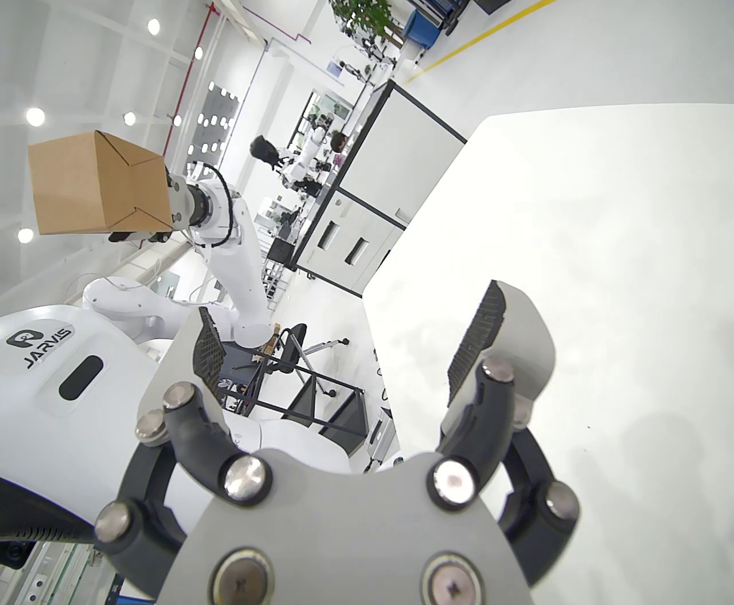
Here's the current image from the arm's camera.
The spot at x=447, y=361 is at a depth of 17.6 in.
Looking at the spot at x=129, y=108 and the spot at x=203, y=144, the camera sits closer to the spot at x=129, y=108.
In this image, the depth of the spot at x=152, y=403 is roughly 3.2 in.
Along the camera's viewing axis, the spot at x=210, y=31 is 211.4 in out.
